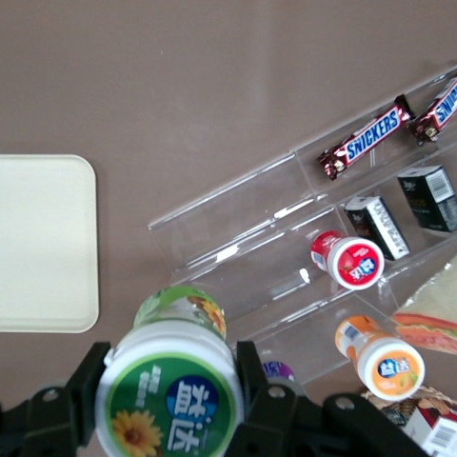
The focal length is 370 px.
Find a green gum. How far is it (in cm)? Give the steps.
Location: (168, 398)
Edges: (103, 371), (235, 371)
Apparent size = 235 - 103 = 132 px
Real size ≈ 4.6 cm
Depth = focal length · real size / apparent size = 370 · 4.6 / 132 = 12.9 cm
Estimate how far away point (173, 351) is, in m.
0.13
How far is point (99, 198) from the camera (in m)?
0.55
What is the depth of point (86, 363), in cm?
12.6
